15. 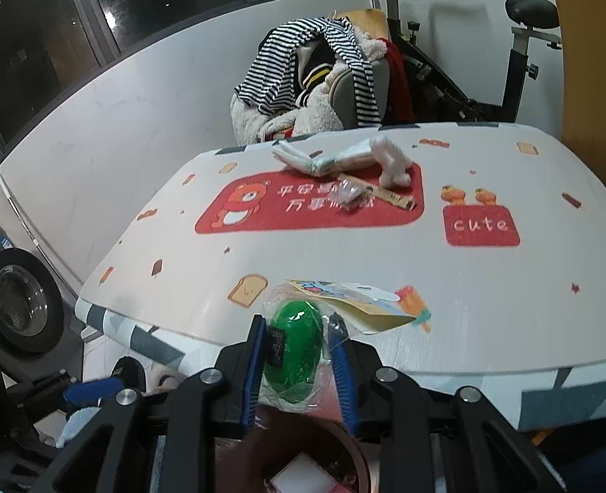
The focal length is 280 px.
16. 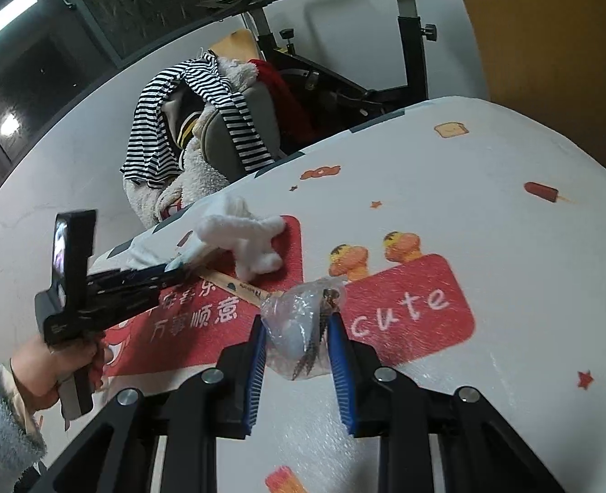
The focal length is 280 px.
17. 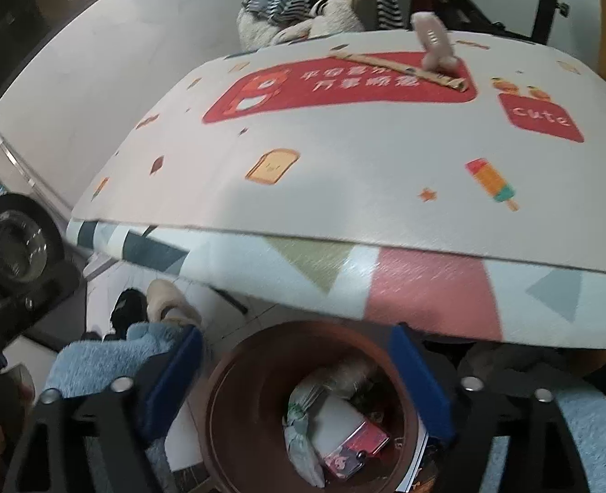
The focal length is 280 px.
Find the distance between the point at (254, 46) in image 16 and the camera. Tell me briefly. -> The point at (254, 46) in image 16 sits about 731 mm away.
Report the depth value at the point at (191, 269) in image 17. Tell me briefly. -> Approximately 221 mm.
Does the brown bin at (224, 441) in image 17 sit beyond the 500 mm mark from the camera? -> No
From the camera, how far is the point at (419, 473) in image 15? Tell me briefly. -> The camera is 41 mm from the point at (419, 473) in image 15.
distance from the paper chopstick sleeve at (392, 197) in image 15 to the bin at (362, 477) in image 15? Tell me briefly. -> Looks like 369 mm.
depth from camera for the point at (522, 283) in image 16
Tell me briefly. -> It's about 146 mm away.
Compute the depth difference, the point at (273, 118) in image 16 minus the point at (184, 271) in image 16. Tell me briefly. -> By about 472 mm.
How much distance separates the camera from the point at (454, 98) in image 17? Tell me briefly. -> About 234 mm.
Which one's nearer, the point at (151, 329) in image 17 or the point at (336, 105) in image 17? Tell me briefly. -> The point at (336, 105) in image 17.
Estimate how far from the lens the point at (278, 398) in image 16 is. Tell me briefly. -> It's roughly 174 mm from the lens.
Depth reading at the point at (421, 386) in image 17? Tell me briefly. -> 80 mm from the camera.
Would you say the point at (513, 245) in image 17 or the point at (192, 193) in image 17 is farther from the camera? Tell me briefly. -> the point at (192, 193) in image 17
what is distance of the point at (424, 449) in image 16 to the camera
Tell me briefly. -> I'd estimate 46 mm.
